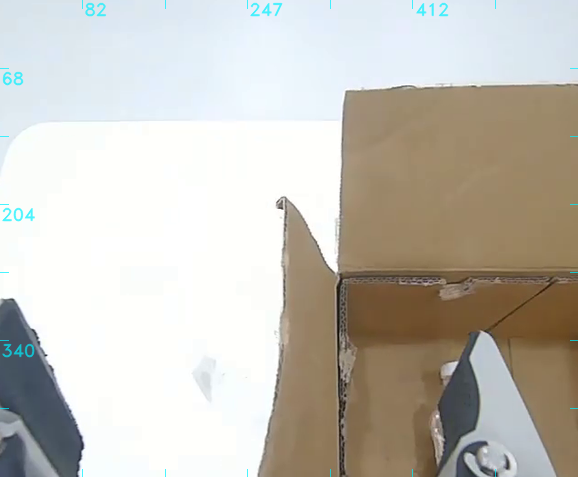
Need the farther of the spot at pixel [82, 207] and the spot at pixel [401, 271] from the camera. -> The spot at pixel [82, 207].
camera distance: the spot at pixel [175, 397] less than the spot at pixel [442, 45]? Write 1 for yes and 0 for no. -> 1
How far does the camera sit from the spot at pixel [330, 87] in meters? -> About 1.42 metres.
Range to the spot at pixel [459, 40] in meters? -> About 1.49 metres.
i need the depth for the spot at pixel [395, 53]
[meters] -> About 1.47 metres.
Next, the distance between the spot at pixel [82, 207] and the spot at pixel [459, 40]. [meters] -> About 1.35 metres.
